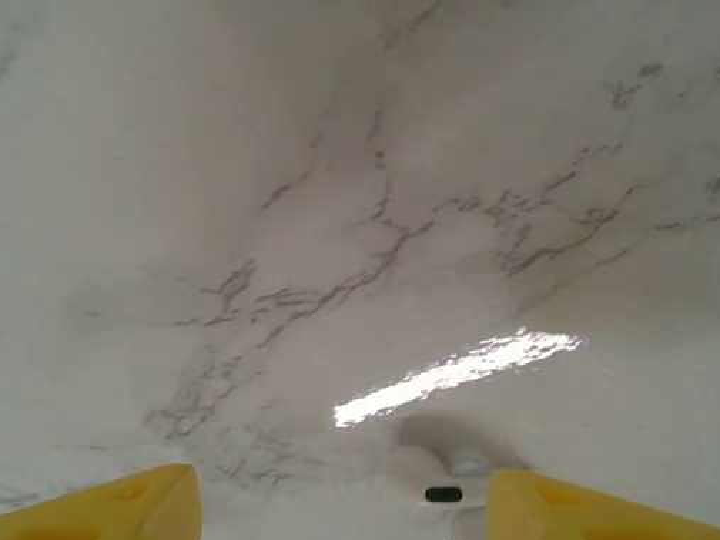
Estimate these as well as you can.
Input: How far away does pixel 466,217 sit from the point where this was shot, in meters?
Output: Somewhere near 0.109 m.
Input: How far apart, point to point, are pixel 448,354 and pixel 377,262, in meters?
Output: Approximately 0.026 m.
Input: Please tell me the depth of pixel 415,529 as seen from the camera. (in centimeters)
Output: Maybe 15.0 cm.
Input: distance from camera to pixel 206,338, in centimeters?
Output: Looks like 14.3 cm.
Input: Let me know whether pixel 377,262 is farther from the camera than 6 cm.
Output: yes
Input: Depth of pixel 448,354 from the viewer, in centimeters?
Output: Roughly 12.3 cm from the viewpoint.
